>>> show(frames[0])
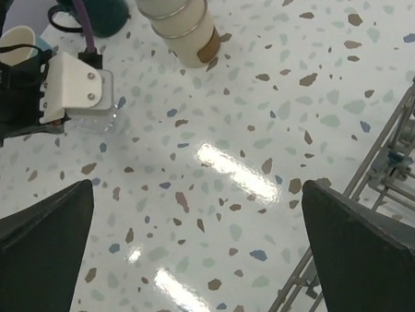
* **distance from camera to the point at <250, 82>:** 48.5 cm
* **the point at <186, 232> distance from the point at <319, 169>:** 17.4 cm
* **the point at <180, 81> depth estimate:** 52.2 cm
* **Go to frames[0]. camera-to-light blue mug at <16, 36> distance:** 52.4 cm
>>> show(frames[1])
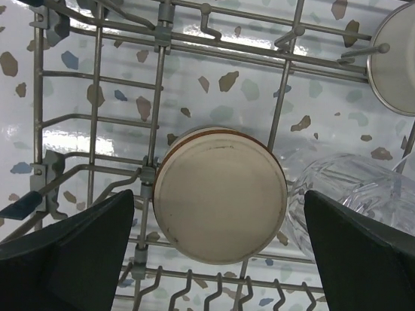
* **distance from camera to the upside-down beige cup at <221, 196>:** 13.9 cm
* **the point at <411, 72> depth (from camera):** 16.1 cm
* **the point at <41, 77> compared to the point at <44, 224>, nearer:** the point at <41, 77>
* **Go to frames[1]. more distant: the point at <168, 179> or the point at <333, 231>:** the point at <168, 179>
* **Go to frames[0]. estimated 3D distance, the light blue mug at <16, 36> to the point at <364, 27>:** 48.7 cm
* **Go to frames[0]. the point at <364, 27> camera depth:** 46.0 cm
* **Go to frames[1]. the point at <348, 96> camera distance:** 24.7 cm
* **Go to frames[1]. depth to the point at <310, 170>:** 18.8 cm
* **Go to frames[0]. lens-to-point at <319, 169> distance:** 42.0 cm
